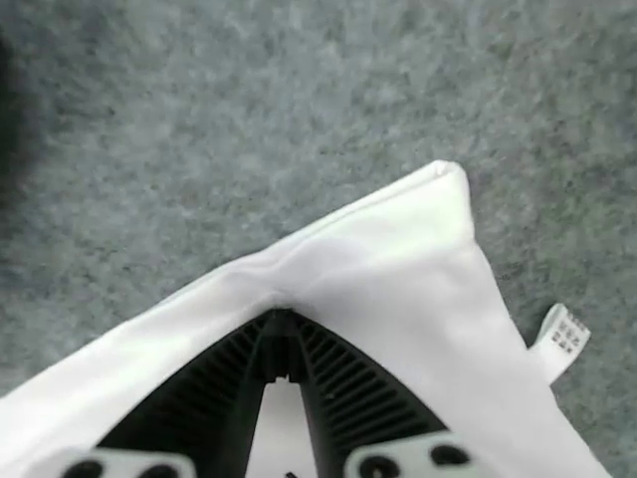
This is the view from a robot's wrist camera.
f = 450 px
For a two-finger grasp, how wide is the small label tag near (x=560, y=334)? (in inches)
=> 0.5 in
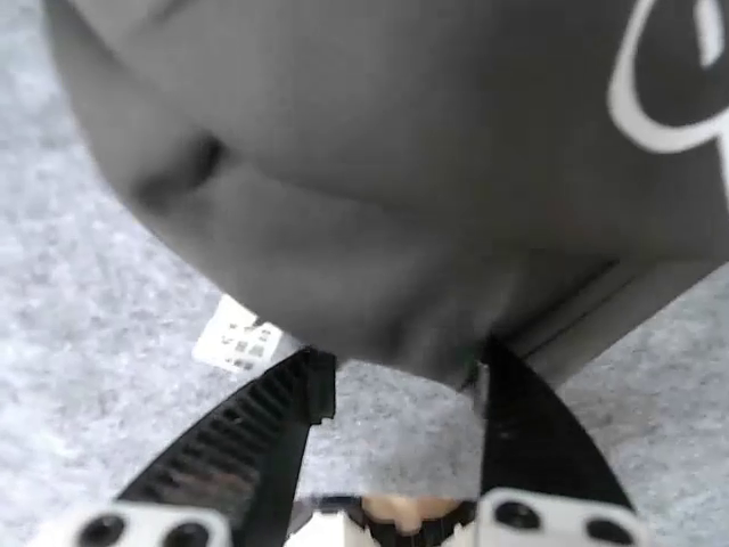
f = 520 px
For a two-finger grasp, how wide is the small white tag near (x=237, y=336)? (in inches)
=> 0.7 in
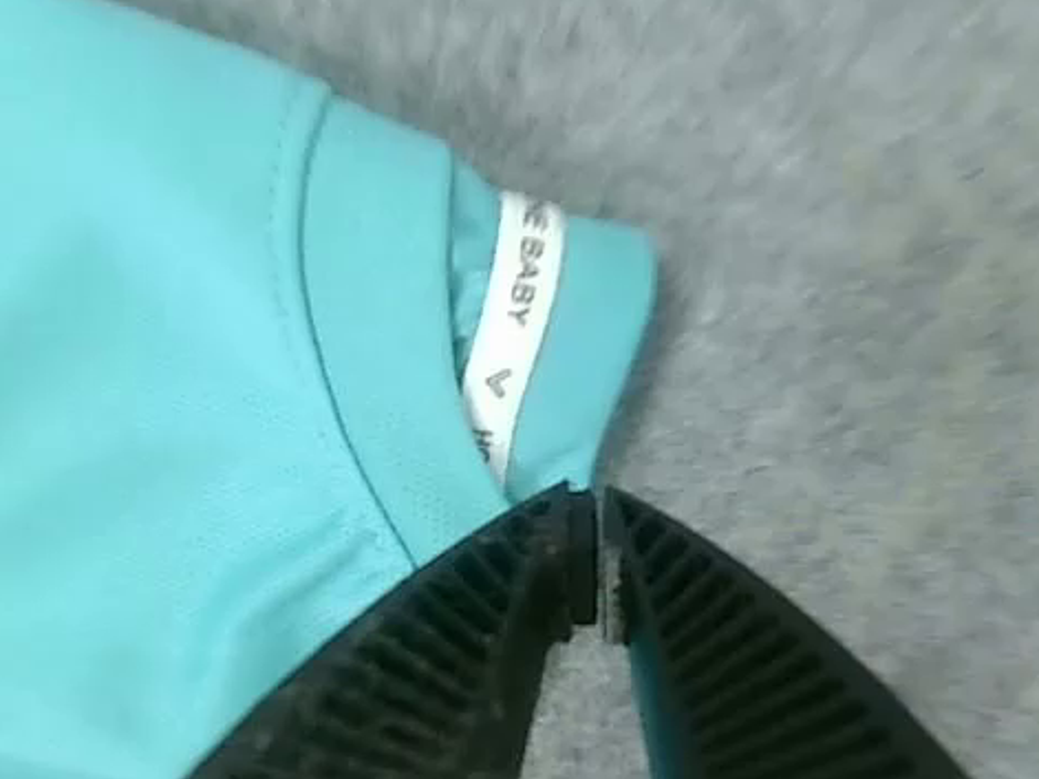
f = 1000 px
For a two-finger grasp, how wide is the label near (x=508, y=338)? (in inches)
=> 0.4 in
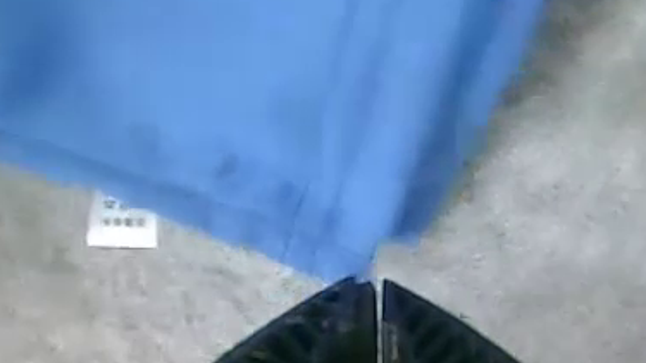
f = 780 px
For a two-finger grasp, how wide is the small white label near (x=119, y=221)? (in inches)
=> 0.7 in
